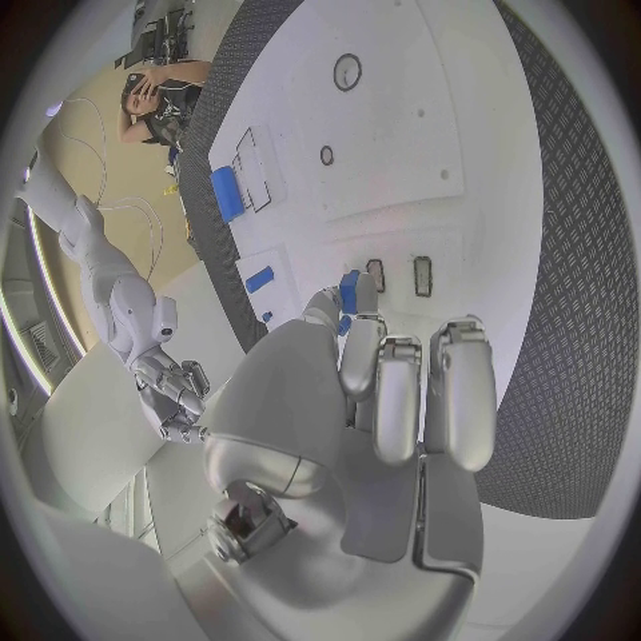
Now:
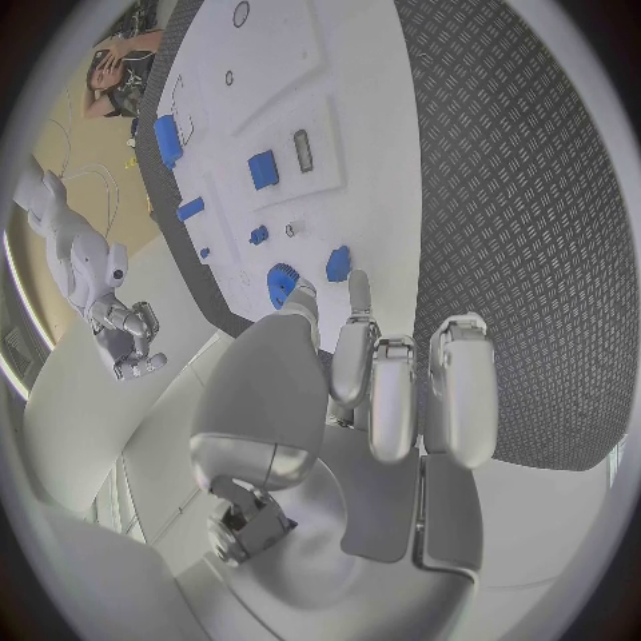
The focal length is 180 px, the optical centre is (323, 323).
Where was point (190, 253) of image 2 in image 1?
[242, 304]
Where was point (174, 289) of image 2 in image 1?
[211, 317]
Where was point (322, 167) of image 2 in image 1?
[439, 299]
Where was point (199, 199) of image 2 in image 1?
[268, 269]
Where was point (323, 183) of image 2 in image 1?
[437, 313]
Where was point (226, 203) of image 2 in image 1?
[303, 282]
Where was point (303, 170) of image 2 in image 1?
[418, 295]
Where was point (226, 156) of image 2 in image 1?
[310, 239]
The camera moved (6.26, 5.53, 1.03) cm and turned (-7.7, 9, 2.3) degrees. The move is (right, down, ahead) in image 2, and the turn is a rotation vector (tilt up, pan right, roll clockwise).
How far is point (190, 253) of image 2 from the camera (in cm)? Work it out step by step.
Same point in image 1: (242, 304)
Lens distortion: too large to triangulate
Depth by eye ≈ 38.2 cm
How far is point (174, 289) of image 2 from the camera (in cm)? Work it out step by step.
Same point in image 1: (211, 317)
Lens distortion: too large to triangulate
Depth by eye ≈ 119.7 cm
